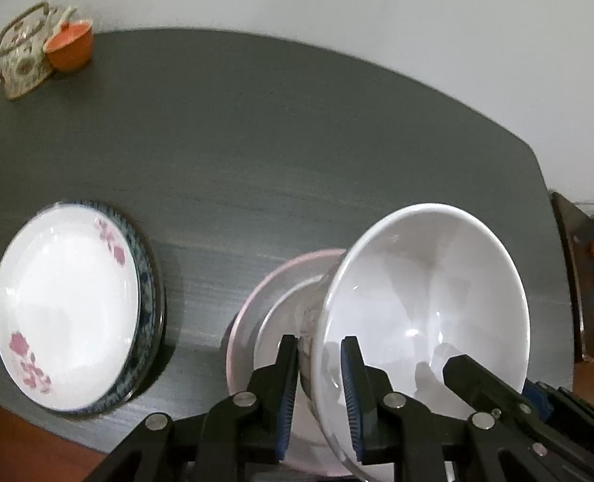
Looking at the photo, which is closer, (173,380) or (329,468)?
(329,468)

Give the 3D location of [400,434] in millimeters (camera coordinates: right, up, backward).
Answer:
(26, -49, -60)

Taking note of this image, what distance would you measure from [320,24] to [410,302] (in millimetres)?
423

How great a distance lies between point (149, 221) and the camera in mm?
244

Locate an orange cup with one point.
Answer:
[70, 45]

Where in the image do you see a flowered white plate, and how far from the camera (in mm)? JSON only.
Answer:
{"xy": [68, 308], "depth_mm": 182}

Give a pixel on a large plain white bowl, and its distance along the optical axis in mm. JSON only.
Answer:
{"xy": [428, 289], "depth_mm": 152}

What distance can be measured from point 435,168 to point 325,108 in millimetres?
166

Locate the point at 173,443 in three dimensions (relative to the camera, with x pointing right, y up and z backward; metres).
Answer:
(-0.034, -0.052, -0.060)

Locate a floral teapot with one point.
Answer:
(23, 55)

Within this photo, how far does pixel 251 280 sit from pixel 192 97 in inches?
8.87

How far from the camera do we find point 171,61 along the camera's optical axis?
31.9cm

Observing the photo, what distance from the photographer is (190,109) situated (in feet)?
0.976

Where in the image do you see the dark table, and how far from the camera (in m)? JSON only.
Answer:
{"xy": [276, 152], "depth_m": 0.303}

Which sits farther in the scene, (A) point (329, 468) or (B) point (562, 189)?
(B) point (562, 189)

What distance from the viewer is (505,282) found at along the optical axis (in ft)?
0.411

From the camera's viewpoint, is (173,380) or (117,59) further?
(117,59)

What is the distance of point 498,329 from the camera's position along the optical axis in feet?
0.420

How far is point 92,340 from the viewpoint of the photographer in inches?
7.04

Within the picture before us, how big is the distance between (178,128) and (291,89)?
5.93 inches

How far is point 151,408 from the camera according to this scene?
0.188 m

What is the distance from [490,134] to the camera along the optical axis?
1.490 feet

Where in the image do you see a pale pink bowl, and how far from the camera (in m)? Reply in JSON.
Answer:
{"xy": [267, 299], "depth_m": 0.199}
